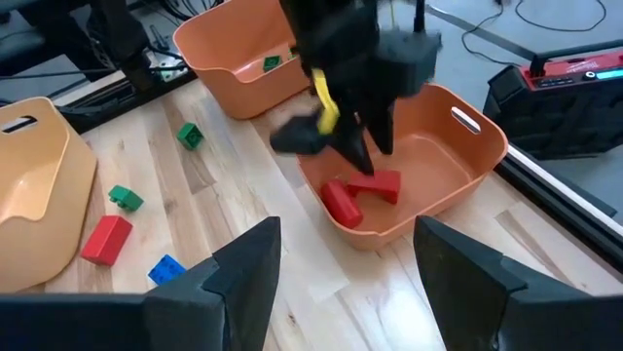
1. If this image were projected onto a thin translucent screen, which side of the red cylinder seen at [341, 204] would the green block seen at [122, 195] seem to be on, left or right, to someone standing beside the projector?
left
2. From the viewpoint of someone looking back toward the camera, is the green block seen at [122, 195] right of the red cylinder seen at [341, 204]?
yes
